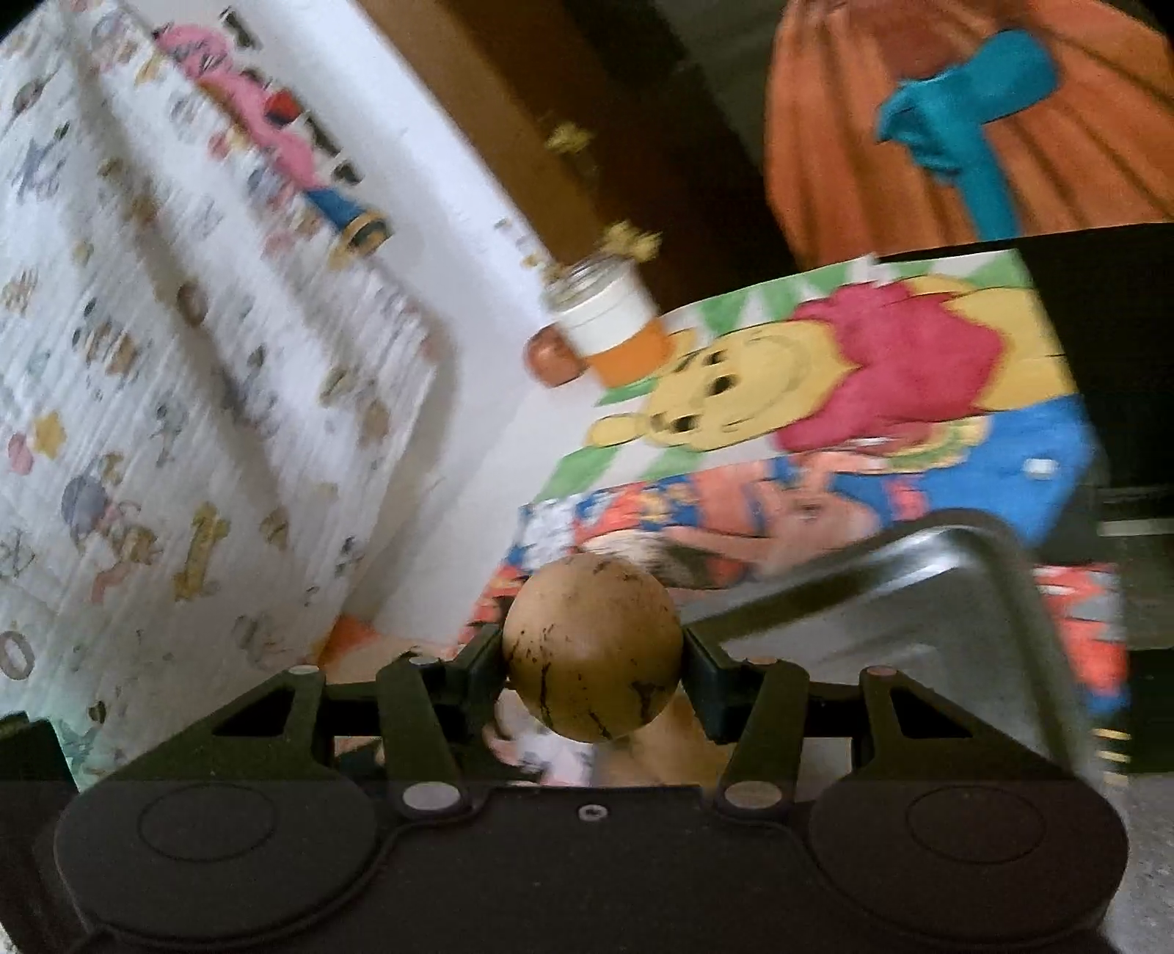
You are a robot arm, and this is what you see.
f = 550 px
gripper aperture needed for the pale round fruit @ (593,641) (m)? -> ~0.041m
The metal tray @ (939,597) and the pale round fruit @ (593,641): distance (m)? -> ~0.161m
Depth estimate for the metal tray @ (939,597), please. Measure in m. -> ~0.191m
